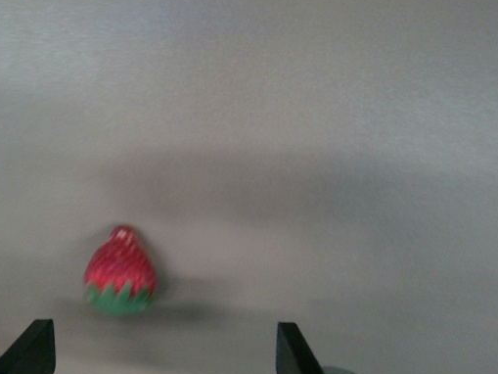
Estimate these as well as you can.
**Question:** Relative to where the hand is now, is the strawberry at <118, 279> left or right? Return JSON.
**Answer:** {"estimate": "left"}

